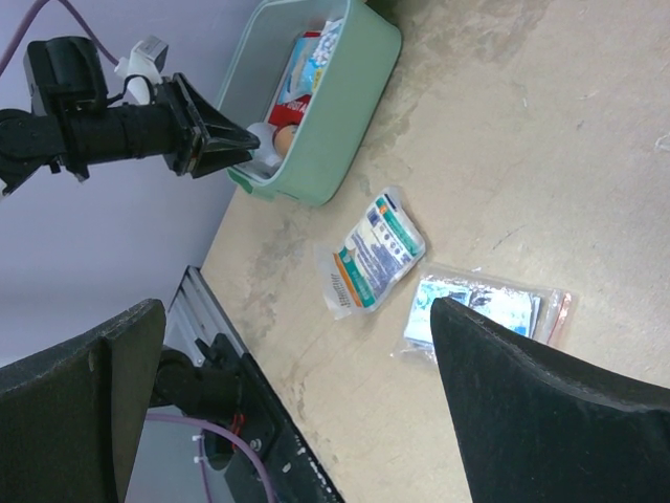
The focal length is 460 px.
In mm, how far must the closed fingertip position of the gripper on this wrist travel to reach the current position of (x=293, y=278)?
409

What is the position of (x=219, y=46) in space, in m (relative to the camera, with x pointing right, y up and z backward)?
(-0.174, 0.307, -0.673)

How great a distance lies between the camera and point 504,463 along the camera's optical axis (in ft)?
0.324

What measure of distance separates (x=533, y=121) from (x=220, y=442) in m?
0.498

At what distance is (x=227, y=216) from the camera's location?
73.7 cm

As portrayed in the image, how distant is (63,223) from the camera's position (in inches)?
25.79

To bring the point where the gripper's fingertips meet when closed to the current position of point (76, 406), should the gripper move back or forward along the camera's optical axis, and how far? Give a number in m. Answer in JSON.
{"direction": "back", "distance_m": 0.062}

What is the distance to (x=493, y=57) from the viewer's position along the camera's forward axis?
413 millimetres

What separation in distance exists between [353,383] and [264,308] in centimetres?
19.1

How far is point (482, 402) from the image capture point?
11.0 cm

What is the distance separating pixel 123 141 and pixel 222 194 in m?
0.331

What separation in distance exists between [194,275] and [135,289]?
0.109 metres

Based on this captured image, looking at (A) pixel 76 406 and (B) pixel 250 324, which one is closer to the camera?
(A) pixel 76 406

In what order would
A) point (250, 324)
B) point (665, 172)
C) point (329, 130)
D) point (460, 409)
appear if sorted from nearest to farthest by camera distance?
point (460, 409) < point (665, 172) < point (329, 130) < point (250, 324)

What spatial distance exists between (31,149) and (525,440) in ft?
1.447

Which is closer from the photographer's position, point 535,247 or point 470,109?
point 535,247

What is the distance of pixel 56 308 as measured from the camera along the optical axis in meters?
0.699

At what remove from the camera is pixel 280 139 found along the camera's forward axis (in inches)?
22.29

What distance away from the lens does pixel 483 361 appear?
11.0 cm

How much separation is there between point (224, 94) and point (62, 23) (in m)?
0.222

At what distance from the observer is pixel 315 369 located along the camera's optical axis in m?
0.487

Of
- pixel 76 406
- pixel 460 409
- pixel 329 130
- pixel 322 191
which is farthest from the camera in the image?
pixel 322 191

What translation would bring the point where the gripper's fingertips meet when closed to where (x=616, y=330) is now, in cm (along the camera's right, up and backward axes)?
(18.6, -3.1, -14.2)

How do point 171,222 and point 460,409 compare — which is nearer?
point 460,409

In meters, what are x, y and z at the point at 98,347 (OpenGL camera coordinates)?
(-0.053, -0.021, -0.098)

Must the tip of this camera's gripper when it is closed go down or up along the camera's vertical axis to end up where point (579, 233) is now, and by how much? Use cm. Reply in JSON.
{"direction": "up", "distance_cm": 3.0}

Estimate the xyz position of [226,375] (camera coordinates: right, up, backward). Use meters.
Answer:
(-0.136, -0.155, -0.556)
